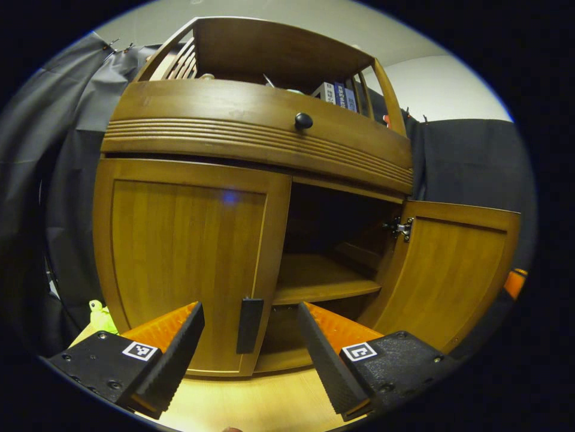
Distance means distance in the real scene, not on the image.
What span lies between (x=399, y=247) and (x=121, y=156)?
0.50 metres

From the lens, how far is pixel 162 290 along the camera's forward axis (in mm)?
217

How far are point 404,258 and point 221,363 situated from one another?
43.8cm

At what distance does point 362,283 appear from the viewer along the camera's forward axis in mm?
372

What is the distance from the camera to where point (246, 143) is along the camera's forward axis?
0.22 m

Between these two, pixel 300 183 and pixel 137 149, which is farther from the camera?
pixel 300 183

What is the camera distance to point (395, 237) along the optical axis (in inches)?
13.97

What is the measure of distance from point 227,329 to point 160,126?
14.33 inches

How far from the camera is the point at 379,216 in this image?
41.3cm

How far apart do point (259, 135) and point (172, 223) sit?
17.0 centimetres

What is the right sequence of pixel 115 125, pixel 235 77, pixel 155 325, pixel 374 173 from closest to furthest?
pixel 155 325, pixel 115 125, pixel 374 173, pixel 235 77

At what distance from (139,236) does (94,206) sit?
0.296 feet

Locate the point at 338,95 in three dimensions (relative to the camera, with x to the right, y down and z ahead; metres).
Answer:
(0.189, -0.440, 0.501)

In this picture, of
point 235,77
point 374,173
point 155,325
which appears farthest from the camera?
point 235,77

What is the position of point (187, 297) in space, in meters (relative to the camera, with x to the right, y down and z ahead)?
(-0.143, 0.138, 0.232)

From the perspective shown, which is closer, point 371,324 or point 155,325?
point 155,325

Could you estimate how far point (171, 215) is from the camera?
8.26 inches

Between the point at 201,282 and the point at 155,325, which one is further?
the point at 201,282

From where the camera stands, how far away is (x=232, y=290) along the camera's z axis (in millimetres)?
254

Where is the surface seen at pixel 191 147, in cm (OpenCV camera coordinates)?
(-11.3, -9.6, 19.9)

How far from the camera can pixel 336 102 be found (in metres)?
0.50

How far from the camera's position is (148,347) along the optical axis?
0.05m

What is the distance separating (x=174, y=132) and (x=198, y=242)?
0.542 ft
